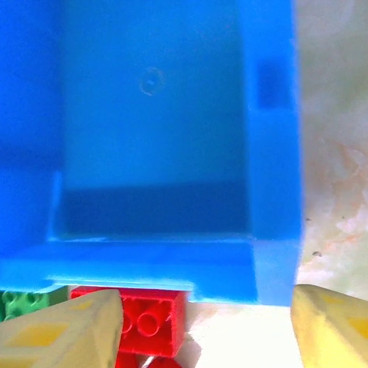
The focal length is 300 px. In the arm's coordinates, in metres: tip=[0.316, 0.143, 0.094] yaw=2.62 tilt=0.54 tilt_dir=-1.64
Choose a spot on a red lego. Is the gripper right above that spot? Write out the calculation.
Red lego: pixel (148, 318)
Going straight down, the gripper lands at: (221, 280)
Gap right in the image ≈ -0.050 m
Gap up in the image ≈ -0.034 m
Image right, in the arm's axes = (cos(yaw), sin(yaw)) = (cos(2.62), sin(2.62)) = (-0.867, 0.498)
Image up, in the arm's axes = (-sin(yaw), cos(yaw)) = (-0.498, -0.867)
Move = gap right × image right + gap up × image up = -0.050 × (-0.867, 0.498) + (-0.034) × (-0.498, -0.867) = (0.060, 0.005) m
Target = tip + move = (0.316, 0.143) + (0.060, 0.005) = (0.376, 0.148) m
Length of the move = √(0.060² + 0.005²) = 0.060 m
Lined up (within 0.02 m)? 0.060 ≥ 0.02, so no
